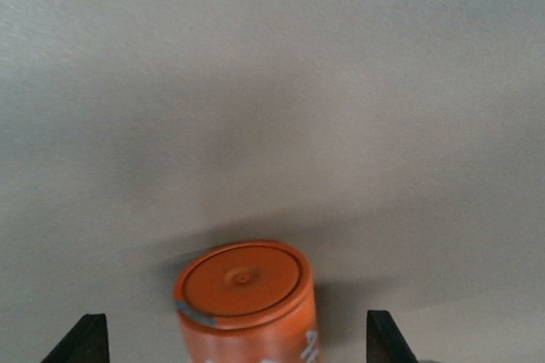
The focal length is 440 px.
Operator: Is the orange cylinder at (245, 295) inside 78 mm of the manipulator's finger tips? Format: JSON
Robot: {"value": true}
